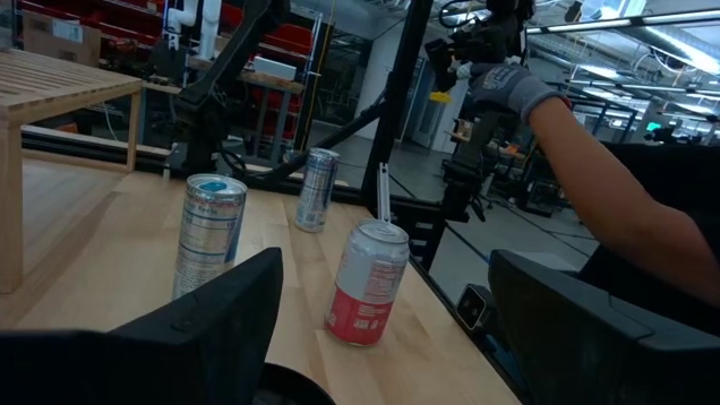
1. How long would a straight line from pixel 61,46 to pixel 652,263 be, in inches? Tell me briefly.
Looks like 116.6 in.
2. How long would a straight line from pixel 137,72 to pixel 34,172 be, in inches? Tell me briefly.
Looks like 92.4 in.
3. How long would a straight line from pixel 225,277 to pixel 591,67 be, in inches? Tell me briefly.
Looks like 222.5 in.
